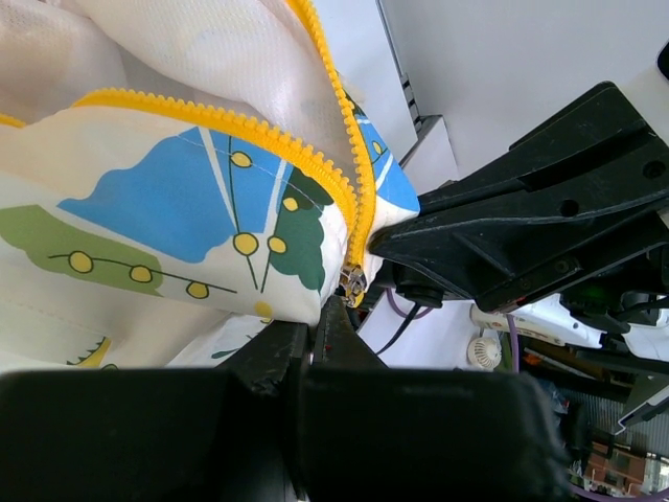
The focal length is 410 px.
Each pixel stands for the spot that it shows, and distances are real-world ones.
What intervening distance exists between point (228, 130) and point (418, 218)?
8.3cm

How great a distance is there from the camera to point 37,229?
0.333 ft

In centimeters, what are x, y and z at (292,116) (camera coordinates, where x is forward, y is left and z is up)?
(14.5, 1.5, 4.9)

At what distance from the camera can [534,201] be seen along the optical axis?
0.543 ft

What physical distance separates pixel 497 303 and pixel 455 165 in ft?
1.81

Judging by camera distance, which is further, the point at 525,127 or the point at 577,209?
the point at 525,127

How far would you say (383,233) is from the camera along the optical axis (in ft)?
0.53

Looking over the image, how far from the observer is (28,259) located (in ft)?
0.34

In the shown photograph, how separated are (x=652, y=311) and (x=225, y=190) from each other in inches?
12.96

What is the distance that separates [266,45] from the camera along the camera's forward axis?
5.72 inches

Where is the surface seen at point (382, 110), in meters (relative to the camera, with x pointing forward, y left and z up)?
(0.544, -0.063, 0.192)

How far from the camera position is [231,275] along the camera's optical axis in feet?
0.35

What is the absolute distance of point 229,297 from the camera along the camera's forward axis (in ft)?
0.35

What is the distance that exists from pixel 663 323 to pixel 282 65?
1.258ft

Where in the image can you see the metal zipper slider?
(352,283)

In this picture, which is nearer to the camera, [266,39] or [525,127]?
[266,39]

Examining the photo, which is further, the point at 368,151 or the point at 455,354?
the point at 455,354

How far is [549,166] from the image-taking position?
0.17 metres

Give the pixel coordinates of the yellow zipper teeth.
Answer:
(315, 157)
